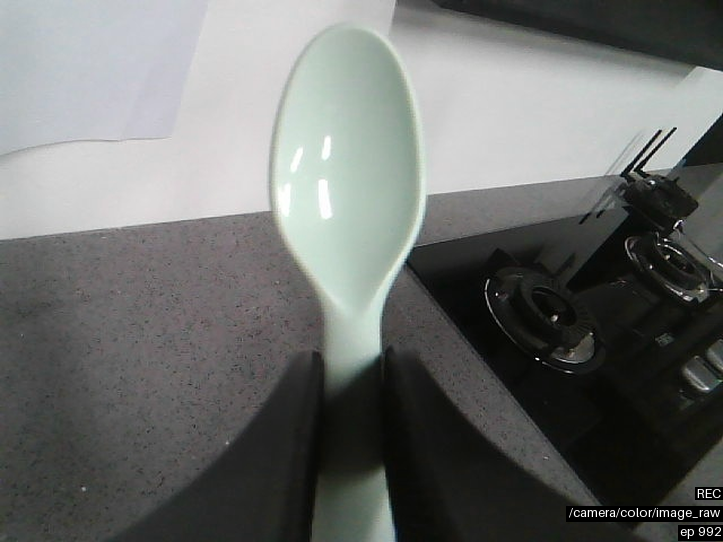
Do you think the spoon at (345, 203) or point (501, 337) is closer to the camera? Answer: The spoon at (345, 203) sits closer.
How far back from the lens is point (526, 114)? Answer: Roughly 35.5 inches from the viewpoint.
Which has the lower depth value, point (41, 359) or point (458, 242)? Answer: Point (41, 359) is nearer.
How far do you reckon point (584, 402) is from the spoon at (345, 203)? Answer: 25.0 inches or so.
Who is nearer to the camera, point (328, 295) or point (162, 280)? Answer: Point (328, 295) is in front.
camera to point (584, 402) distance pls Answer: 26.5 inches or so.
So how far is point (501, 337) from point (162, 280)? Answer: ~16.0 inches
